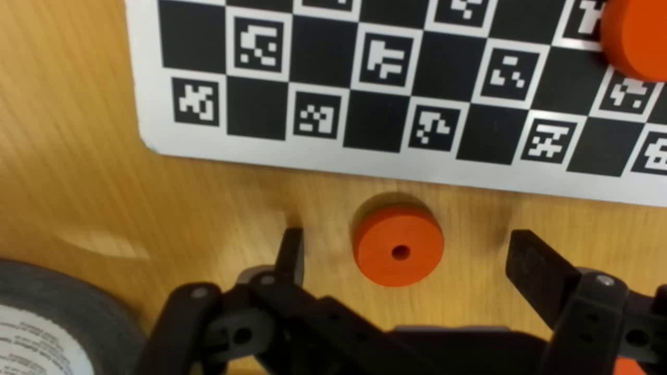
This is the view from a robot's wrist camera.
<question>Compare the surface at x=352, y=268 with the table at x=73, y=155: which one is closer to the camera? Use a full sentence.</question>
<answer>Of the two, the surface at x=352, y=268 and the table at x=73, y=155, the one nearest the camera is the table at x=73, y=155.</answer>
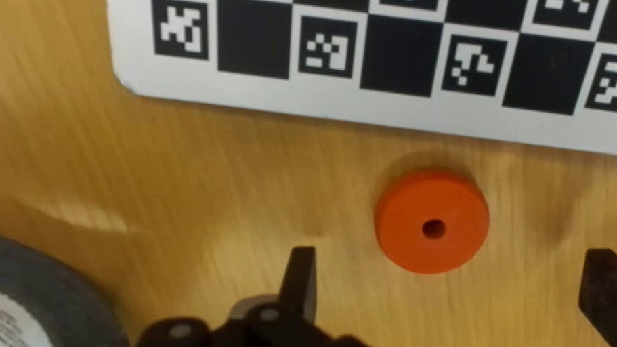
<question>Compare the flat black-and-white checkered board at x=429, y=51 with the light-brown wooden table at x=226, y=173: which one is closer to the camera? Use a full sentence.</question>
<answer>Of the two, the flat black-and-white checkered board at x=429, y=51 and the light-brown wooden table at x=226, y=173, the one nearest the camera is the flat black-and-white checkered board.</answer>
